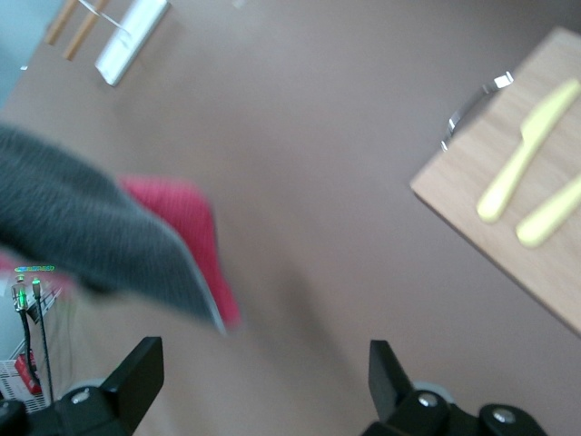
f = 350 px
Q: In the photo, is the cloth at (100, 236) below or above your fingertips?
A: In the photo, the cloth at (100, 236) is above the fingertips.
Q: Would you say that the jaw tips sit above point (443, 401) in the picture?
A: Yes.
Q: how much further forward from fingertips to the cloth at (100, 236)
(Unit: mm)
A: Estimated 88mm.
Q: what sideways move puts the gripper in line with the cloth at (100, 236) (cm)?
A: About 12.4cm left, I think.
